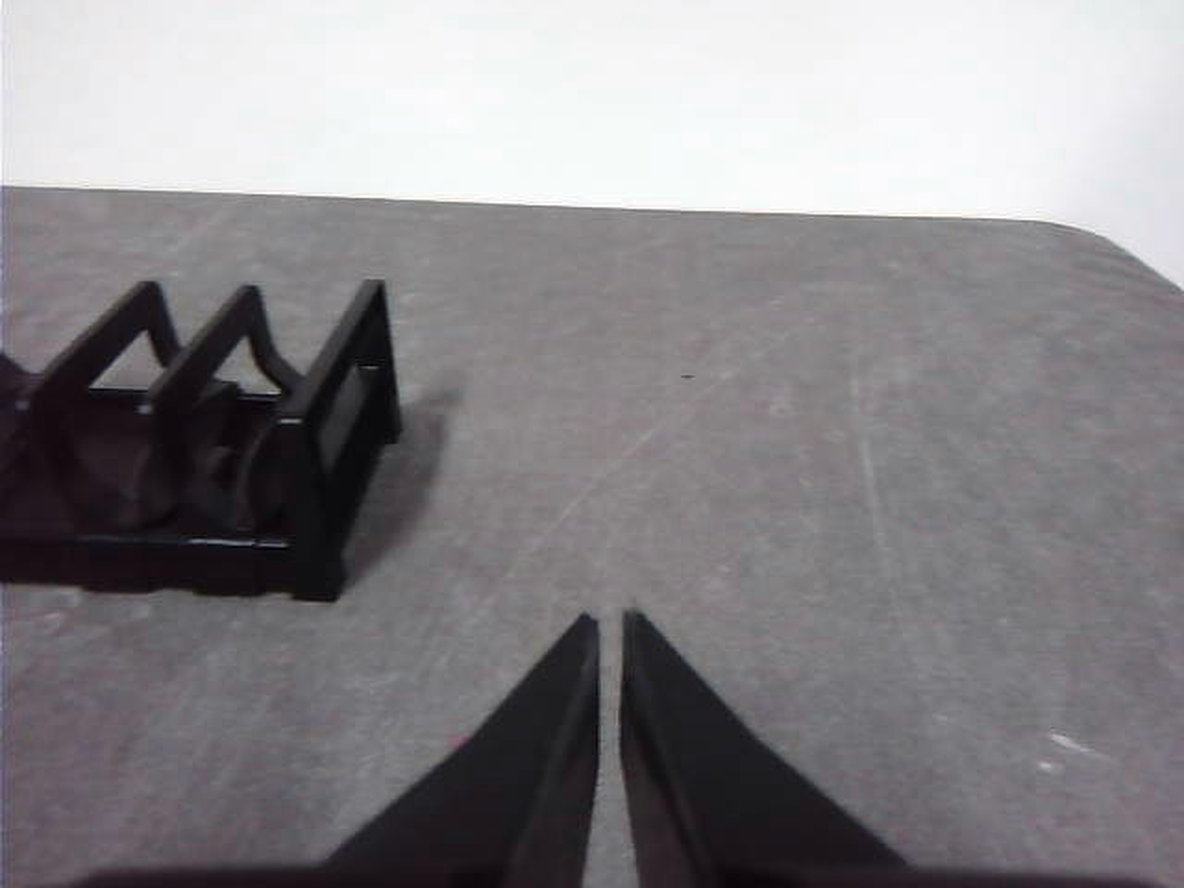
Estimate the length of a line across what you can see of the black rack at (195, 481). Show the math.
Real span ≈ 9.6 cm
Opposite edges: (200, 332), (200, 591)
Span in pixels = 591 - 332 = 259 px
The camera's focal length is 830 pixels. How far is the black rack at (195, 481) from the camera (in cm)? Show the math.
Depth = focal length * real span / span in pixels = 830 * 9.6 / 259 = 30.8 cm
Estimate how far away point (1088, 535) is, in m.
0.36
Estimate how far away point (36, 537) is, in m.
0.30
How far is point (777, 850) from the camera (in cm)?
6.8
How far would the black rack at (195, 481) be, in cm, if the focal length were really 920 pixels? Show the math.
Depth = focal length * real span / span in pixels = 920 * 9.6 / 259 = 34.1 cm
